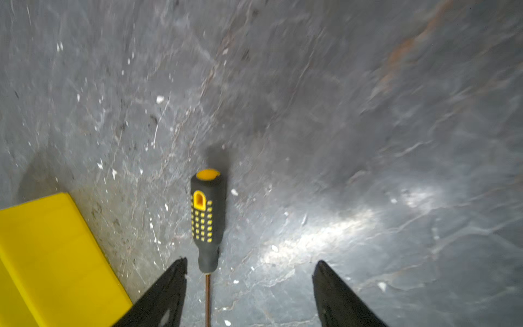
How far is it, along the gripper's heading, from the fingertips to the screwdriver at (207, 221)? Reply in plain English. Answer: Counting only the direction the gripper points, the screwdriver at (207, 221) is ahead of the jaw tips by 4.9 cm.
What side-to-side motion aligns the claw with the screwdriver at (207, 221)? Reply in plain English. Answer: For the fingers to line up with the screwdriver at (207, 221), the hand should shift 3.4 cm left.
